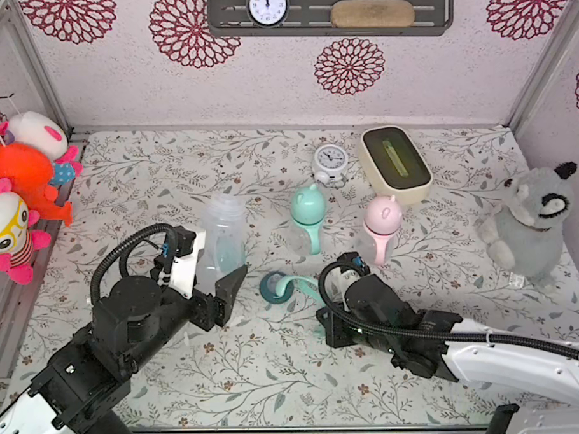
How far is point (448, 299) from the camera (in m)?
0.940
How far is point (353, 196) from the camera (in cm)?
110.3
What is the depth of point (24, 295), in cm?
96.7
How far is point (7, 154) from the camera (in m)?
0.904
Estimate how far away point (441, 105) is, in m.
1.242
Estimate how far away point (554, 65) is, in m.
1.099
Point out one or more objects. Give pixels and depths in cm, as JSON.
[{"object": "black alarm clock", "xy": [268, 3], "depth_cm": 91.6}, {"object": "white pink plush top", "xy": [27, 128], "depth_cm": 95.4}, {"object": "orange red plush", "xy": [23, 165], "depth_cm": 90.5}]
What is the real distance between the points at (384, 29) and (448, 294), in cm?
54.5
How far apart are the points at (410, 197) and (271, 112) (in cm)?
42.4
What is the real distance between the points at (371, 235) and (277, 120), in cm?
49.0
